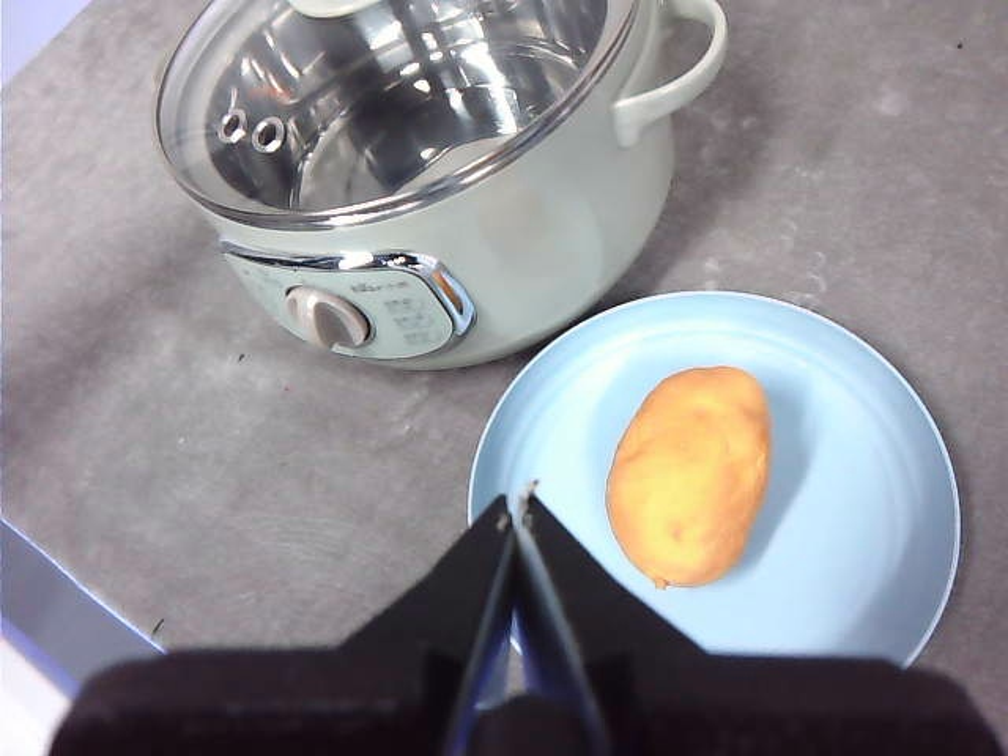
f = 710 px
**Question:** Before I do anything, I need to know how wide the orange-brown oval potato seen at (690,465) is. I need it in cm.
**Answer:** It measures about 6.1 cm.

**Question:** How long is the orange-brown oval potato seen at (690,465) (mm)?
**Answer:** About 86 mm, I think.

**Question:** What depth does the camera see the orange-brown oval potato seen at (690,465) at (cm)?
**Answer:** Estimated at 27.4 cm.

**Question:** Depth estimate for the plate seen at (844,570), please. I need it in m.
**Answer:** Maybe 0.294 m.

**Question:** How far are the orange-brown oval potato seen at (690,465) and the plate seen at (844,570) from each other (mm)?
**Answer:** My estimate is 84 mm.

